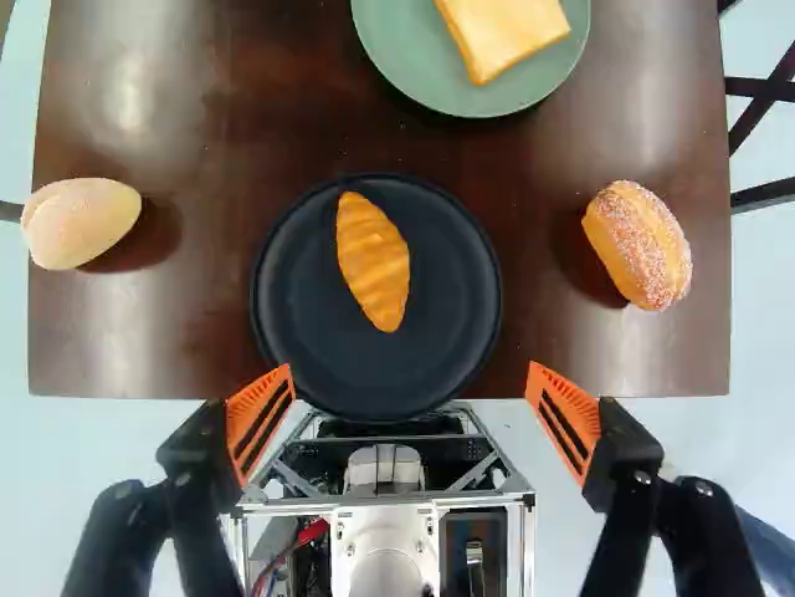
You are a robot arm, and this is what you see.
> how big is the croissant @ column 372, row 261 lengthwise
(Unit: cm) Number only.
12.6
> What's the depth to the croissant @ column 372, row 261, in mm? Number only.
275
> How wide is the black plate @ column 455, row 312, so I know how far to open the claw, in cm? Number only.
25.6
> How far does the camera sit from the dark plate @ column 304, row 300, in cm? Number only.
31.4
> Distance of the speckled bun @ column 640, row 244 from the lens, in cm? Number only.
27.6
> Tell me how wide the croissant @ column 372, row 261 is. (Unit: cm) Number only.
6.8
